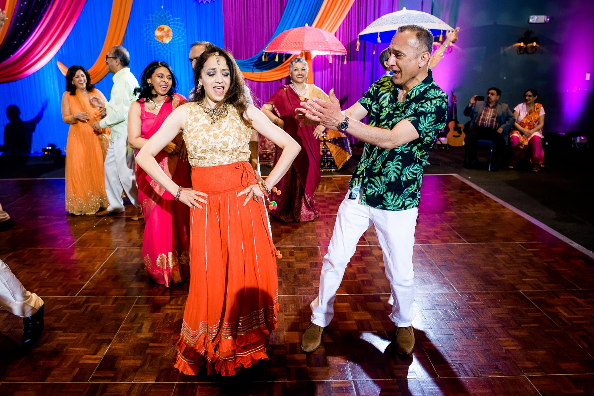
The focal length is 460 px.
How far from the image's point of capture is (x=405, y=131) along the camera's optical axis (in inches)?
78.7

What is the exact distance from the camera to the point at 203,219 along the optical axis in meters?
2.15

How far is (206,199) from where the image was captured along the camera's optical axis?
7.09 ft

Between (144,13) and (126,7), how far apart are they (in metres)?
0.30

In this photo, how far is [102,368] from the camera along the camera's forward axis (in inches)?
91.5

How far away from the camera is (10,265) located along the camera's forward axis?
352cm

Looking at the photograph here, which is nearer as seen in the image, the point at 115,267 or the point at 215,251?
the point at 215,251

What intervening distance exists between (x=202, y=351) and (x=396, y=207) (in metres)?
1.19

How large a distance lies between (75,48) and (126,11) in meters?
1.11

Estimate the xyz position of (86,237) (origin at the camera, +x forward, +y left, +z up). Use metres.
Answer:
(4.13, 1.90, -0.36)

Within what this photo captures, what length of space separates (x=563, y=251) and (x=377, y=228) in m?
2.28

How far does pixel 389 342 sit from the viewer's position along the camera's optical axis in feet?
8.38

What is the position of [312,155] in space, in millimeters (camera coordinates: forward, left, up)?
(4590, -157, 424)

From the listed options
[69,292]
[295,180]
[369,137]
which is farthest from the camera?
[295,180]

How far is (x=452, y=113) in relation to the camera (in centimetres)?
891

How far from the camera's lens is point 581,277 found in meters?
3.29

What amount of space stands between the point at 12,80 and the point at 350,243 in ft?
25.5

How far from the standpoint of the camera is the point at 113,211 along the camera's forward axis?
480 cm

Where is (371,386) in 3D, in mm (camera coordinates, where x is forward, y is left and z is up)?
(2207, -359, -908)

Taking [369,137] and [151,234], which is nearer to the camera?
[369,137]

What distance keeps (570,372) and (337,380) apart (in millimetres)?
1164

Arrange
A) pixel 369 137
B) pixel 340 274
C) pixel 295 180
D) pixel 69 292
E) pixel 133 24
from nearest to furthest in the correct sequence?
pixel 369 137, pixel 340 274, pixel 69 292, pixel 295 180, pixel 133 24
